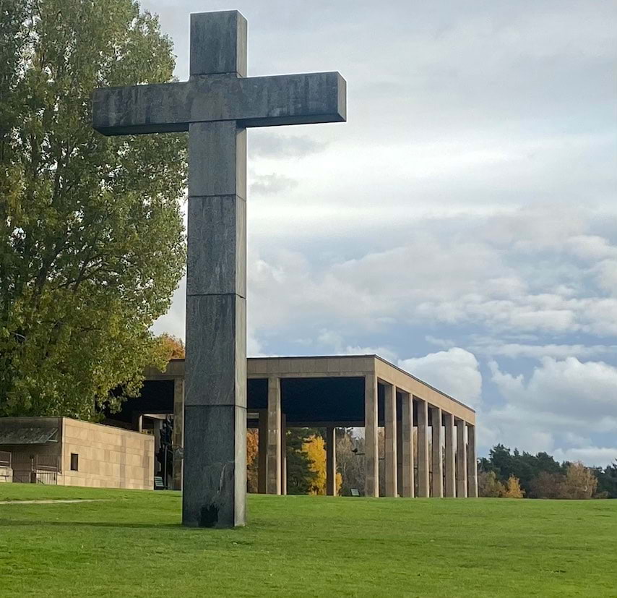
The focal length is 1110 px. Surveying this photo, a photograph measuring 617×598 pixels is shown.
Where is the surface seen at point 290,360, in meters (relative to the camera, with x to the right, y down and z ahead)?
(-0.83, 2.78, 50.44)

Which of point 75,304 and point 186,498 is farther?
point 75,304

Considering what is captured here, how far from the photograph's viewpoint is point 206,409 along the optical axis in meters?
16.1

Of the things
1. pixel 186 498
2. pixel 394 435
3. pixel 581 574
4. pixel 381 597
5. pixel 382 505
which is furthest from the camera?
pixel 394 435

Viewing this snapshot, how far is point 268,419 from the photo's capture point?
50.1 metres

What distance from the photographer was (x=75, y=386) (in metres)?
38.7

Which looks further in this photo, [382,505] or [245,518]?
[382,505]

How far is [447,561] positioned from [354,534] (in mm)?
3127

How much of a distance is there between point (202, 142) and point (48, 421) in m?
21.9

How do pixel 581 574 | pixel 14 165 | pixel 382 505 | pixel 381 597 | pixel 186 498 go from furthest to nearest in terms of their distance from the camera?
pixel 14 165 → pixel 382 505 → pixel 186 498 → pixel 581 574 → pixel 381 597

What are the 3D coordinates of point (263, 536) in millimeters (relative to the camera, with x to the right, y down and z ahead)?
(-590, 3099, 14578)

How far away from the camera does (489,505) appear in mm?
23406

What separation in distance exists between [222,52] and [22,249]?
23.4m

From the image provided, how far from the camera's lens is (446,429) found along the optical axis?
218 feet

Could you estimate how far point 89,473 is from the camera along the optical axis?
1528 inches

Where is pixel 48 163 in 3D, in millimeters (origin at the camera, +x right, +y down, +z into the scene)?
(-9064, -4715, 38906)

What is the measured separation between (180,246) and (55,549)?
28.5 m

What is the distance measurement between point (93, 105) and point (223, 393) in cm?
514

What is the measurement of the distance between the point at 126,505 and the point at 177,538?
7.55 metres

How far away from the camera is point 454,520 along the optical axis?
18.6m

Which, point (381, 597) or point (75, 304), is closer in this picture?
point (381, 597)

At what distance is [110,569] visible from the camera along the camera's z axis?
35.5 feet

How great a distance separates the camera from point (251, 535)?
14633 mm
